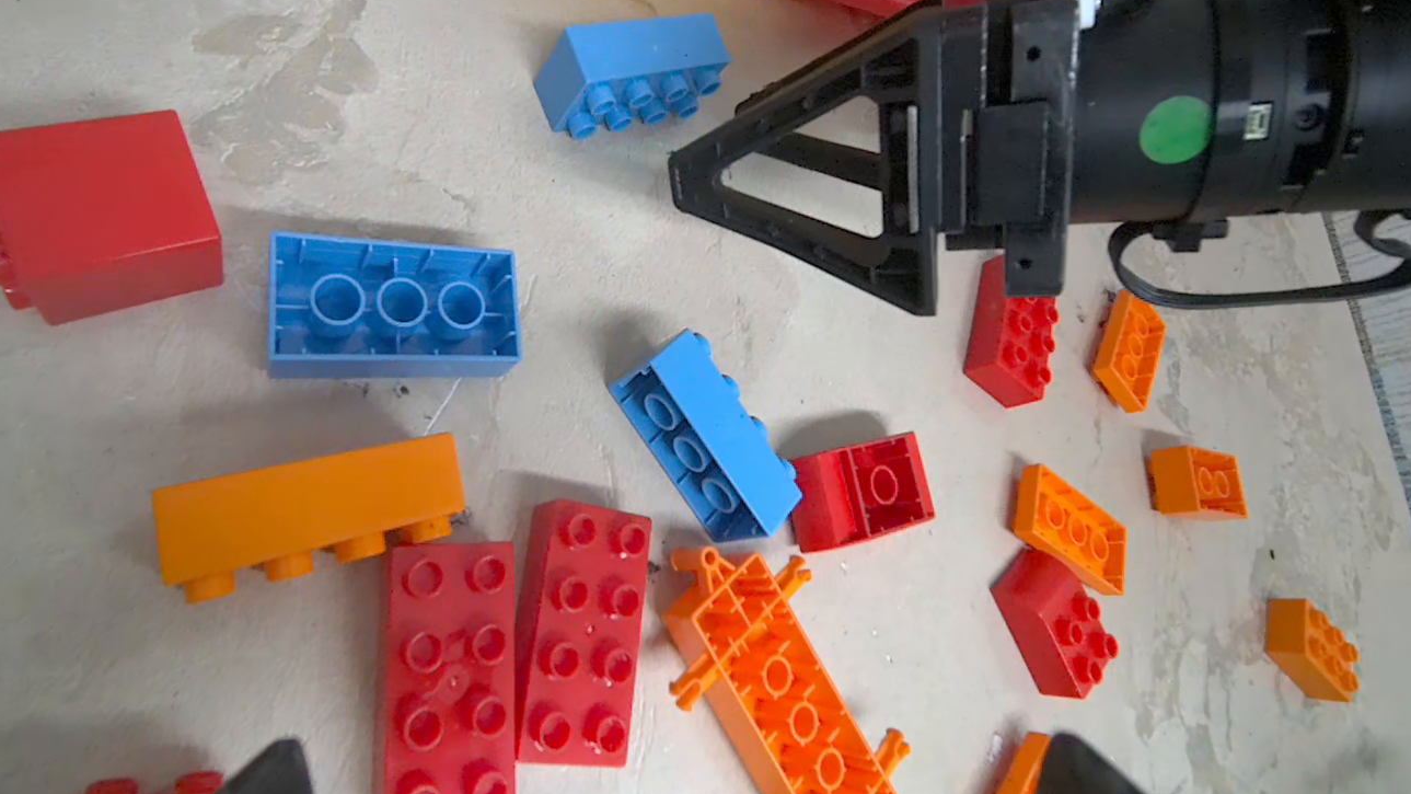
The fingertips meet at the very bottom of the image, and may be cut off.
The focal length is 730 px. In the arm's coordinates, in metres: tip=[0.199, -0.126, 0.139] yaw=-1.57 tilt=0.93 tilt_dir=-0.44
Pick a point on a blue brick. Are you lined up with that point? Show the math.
Blue brick: pixel (374, 307)
Where the gripper would land, going straight down: (464, 701)
Gap right in the image ≈ -0.032 m
Gap up in the image ≈ 0.092 m
Image right, in the arm's axes = (cos(yaw), sin(yaw)) = (cos(-1.57), sin(-1.57)) = (0.001, -1.000)
Image up, in the arm's axes = (-sin(yaw), cos(yaw)) = (1.000, 0.001)
Move = gap right × image right + gap up × image up = -0.032 × (0.001, -1.000) + 0.092 × (1.000, 0.001) = (0.092, 0.032) m
New position = tip + move = (0.199, -0.126) + (0.092, 0.032) = (0.291, -0.094) m
Distance to move = √(0.092² + 0.032²) = 0.097 m
Lined up (within 0.02 m)? 0.097 ≥ 0.02, so no
